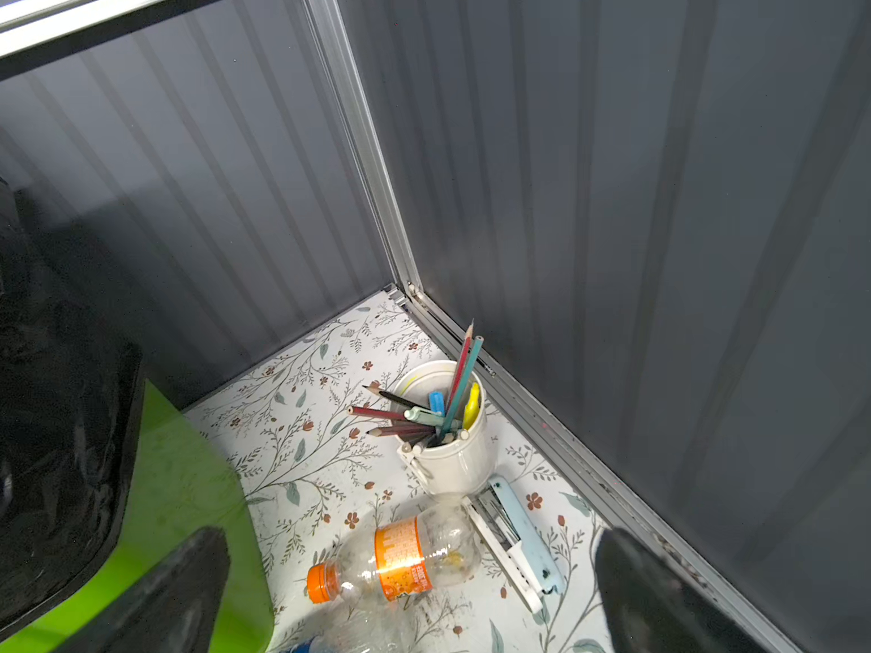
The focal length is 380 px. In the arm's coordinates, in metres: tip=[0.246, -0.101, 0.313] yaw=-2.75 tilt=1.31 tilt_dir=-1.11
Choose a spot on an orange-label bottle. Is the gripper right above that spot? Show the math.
Orange-label bottle: pixel (399, 565)
Where the gripper would land: below the picture
Offset right in the picture ≈ -0.071 m
Offset up in the picture ≈ 0.081 m
Picture right, in the arm's axes = (cos(yaw), sin(yaw)) = (cos(-2.75), sin(-2.75)) = (-0.924, -0.382)
Picture up, in the arm's axes = (-sin(yaw), cos(yaw)) = (0.382, -0.924)
Move = offset right × picture right + offset up × picture up = -0.071 × (-0.924, -0.382) + 0.081 × (0.382, -0.924) = (0.097, -0.048) m
Target = tip + move = (0.246, -0.101) + (0.097, -0.048) = (0.343, -0.149) m
Distance to move = √(0.097² + (-0.048)²) = 0.108 m
Lined up (within 0.02 m)? 0.108 ≥ 0.02, so no
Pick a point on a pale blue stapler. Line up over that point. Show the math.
Pale blue stapler: pixel (517, 541)
Where the gripper would land: below the picture
Offset right in the picture ≈ 0.030 m
Offset up in the picture ≈ 0.099 m
Picture right, in the arm's axes = (cos(yaw), sin(yaw)) = (cos(-2.75), sin(-2.75)) = (-0.924, -0.382)
Picture up, in the arm's axes = (-sin(yaw), cos(yaw)) = (0.382, -0.924)
Move = offset right × picture right + offset up × picture up = 0.030 × (-0.924, -0.382) + 0.099 × (0.382, -0.924) = (0.010, -0.103) m
Target = tip + move = (0.246, -0.101) + (0.010, -0.103) = (0.256, -0.204) m
Distance to move = √(0.010² + (-0.103)²) = 0.103 m
Lined up to begin with (within 0.02 m)? 0.103 ≥ 0.02, so no
